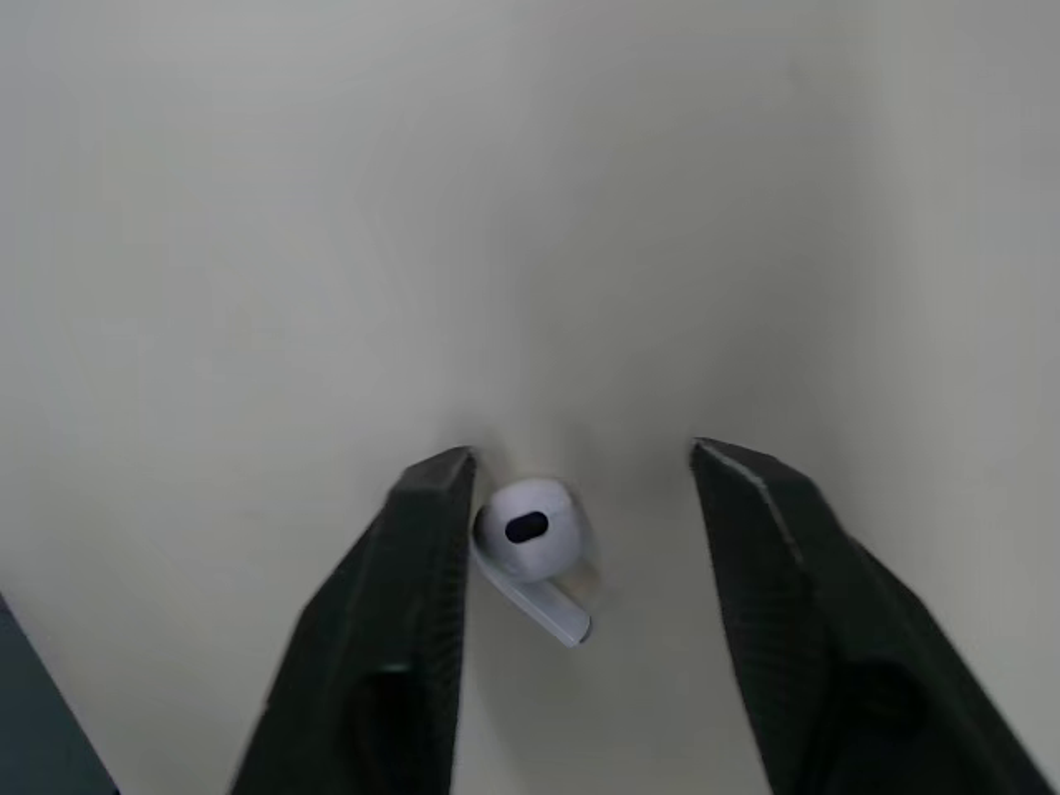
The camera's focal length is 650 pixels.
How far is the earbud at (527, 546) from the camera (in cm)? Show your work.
Physical span ≈ 2.3 cm
Edges: (522, 481), (533, 618)
Span in pixels = √((533 - 522)² + (618 - 481)²) = 137 px
Distance from the camera = focal length · physical span / span in pixels = 650 · 2.3 / 137 = 10.9 cm
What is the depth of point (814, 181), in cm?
9.4
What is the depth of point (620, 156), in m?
0.092
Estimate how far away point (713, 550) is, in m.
0.090
